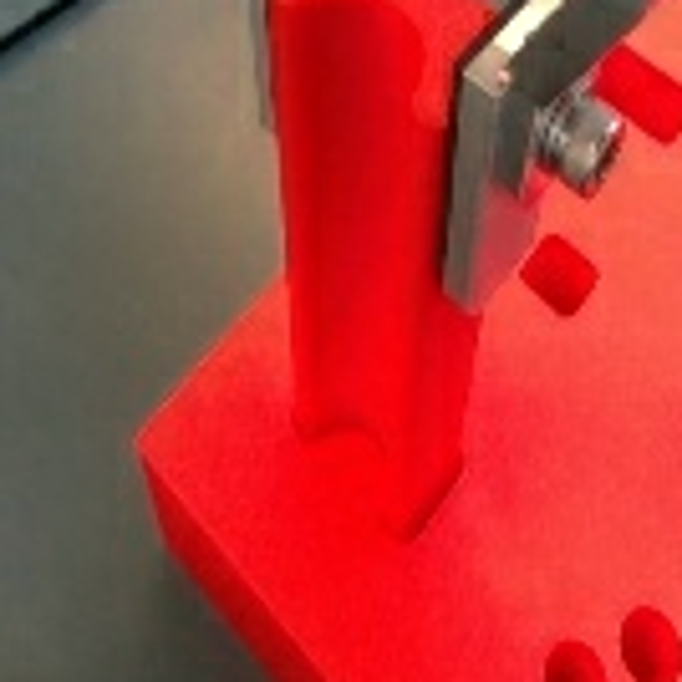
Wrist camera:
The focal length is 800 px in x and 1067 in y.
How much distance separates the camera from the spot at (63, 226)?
0.289 m

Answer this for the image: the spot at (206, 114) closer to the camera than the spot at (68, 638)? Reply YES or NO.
NO

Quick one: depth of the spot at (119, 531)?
0.241 m

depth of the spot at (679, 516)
0.196 m

